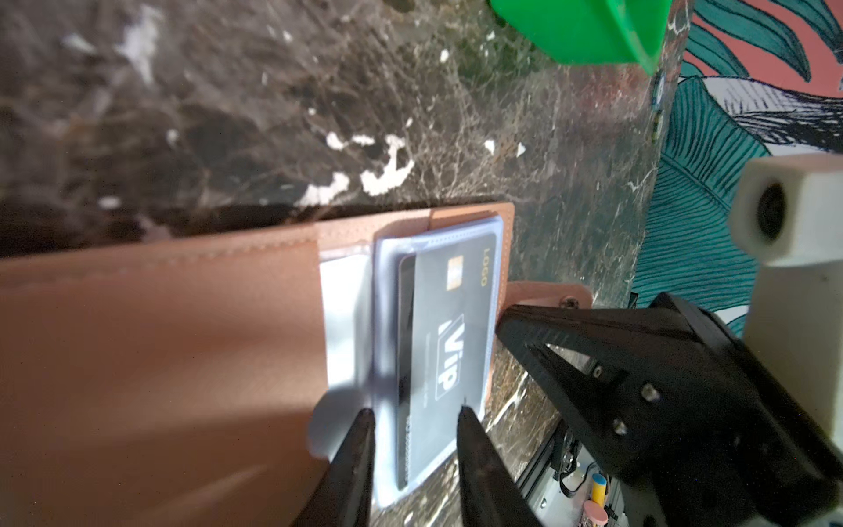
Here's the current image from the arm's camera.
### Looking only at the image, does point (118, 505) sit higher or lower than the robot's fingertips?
lower

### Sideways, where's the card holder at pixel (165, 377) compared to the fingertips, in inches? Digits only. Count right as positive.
-1.8

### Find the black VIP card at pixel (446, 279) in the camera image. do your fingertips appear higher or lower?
lower

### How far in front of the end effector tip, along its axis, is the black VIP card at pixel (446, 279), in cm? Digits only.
2.8

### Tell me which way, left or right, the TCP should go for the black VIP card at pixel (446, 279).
right

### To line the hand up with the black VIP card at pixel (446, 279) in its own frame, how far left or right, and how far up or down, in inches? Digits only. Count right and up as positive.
[0.5, 1.3]

